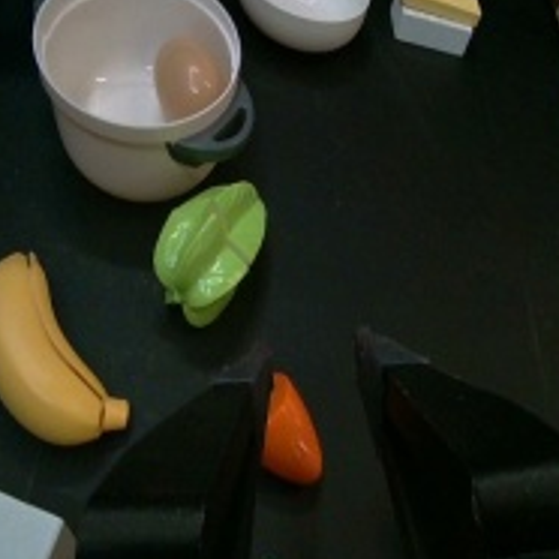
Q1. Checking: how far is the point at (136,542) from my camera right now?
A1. 7.0 cm

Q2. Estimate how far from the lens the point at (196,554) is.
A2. 6.9 cm

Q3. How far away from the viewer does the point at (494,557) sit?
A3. 6.9 cm

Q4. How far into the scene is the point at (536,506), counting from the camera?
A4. 6.9 cm

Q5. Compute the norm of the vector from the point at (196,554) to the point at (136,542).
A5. 0.9 cm

